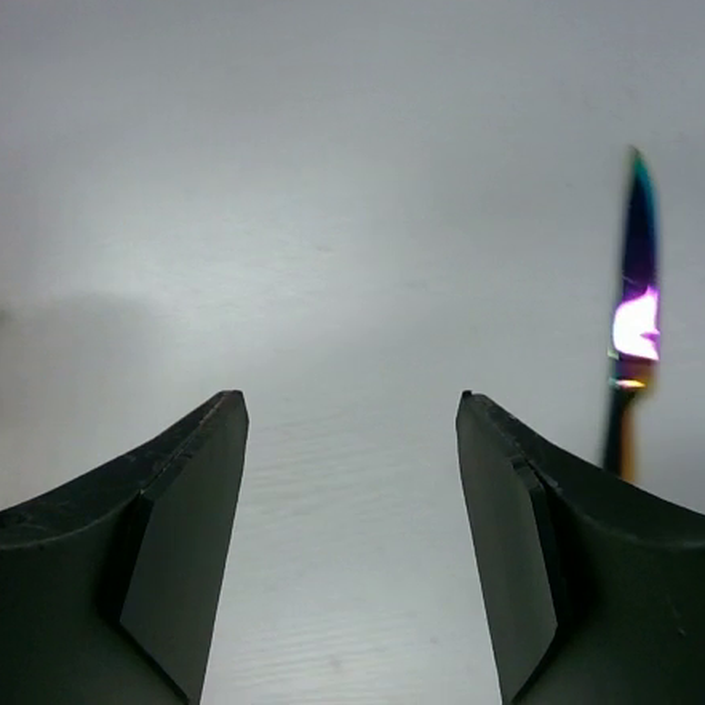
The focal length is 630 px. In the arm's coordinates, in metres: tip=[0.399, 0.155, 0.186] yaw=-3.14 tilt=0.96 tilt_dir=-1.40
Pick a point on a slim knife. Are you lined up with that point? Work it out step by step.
Slim knife: at (637, 282)
Spot straight below the gripper: (437, 387)
Error right in the image ≈ 0.098 m
Error up in the image ≈ 0.052 m
Image right, in the arm's axes = (cos(yaw), sin(yaw)) = (cos(-3.14), sin(-3.14)) = (-1.000, -0.002)
Image up, in the arm's axes = (-sin(yaw), cos(yaw)) = (0.002, -1.000)
Move = error right * image right + error up * image up = 0.098 * (-1.000, -0.002) + 0.052 * (0.002, -1.000) = (-0.098, -0.052) m
Goal = tip + move = (0.399, 0.155) + (-0.098, -0.052) = (0.301, 0.103) m
Length of the move = sqrt((-0.098)^2 + (-0.052)^2) = 0.111 m
Lined up (within 0.02 m)? 0.111 >= 0.02, so no
